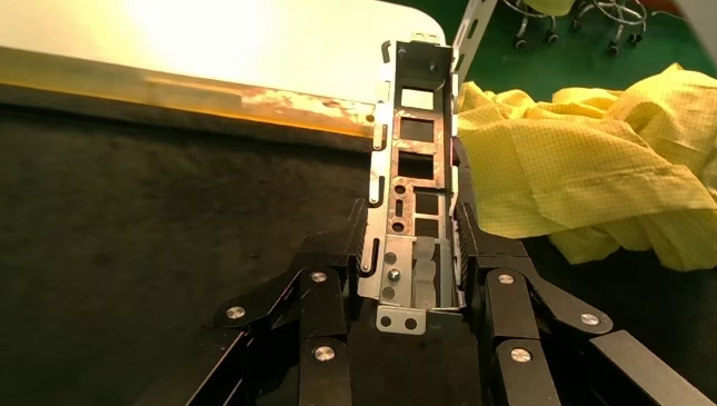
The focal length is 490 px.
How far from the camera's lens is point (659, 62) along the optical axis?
2.395 m

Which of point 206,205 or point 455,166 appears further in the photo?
point 206,205

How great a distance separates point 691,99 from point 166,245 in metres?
0.566

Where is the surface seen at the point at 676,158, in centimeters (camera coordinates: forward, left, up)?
(51.0, -35.0, 4.9)

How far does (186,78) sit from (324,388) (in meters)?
0.439

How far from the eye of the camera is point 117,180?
0.389 m

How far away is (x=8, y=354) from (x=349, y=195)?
25.7 centimetres

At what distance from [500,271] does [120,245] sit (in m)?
0.321

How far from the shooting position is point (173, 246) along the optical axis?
14.34 inches

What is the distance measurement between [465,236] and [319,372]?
0.195 ft

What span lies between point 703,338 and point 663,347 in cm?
5.2

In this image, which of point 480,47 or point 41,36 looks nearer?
point 41,36

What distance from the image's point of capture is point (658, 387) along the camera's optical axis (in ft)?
0.253

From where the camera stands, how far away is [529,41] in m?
2.248

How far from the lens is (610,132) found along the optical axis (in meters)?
0.508

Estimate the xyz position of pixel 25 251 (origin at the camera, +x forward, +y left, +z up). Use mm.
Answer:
(342, 227, -34)

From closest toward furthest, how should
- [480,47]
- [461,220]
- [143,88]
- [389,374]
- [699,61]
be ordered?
1. [461,220]
2. [389,374]
3. [143,88]
4. [480,47]
5. [699,61]

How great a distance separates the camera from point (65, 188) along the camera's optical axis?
0.376m

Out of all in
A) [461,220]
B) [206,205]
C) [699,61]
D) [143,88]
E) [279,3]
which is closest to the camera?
[461,220]

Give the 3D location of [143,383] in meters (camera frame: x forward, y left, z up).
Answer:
(0.307, 0.133, -0.113)

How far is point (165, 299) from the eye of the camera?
34.0cm

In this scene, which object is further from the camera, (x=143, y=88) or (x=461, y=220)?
(x=143, y=88)

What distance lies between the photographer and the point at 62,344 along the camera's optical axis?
31.1 cm
